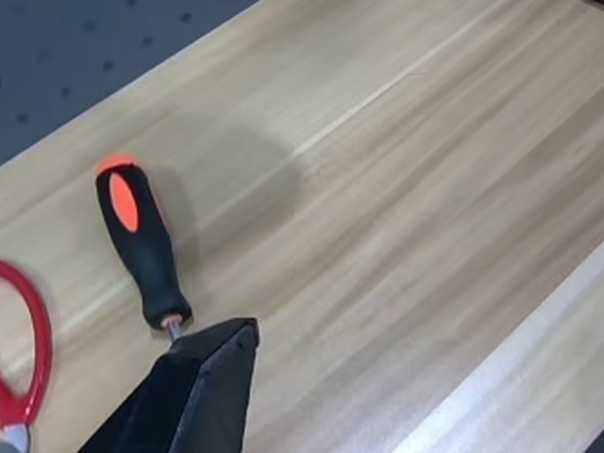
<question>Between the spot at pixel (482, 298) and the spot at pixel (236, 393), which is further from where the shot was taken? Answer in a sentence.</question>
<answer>Of the spot at pixel (236, 393) and the spot at pixel (482, 298), the more distant from the viewpoint is the spot at pixel (482, 298).</answer>
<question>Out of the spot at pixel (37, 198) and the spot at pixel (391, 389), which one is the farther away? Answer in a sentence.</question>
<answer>Comparing the spot at pixel (391, 389) and the spot at pixel (37, 198), the more distant object is the spot at pixel (37, 198).</answer>
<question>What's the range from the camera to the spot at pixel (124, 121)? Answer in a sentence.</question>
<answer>Seen from the camera, the spot at pixel (124, 121) lies at a depth of 383 millimetres.</answer>
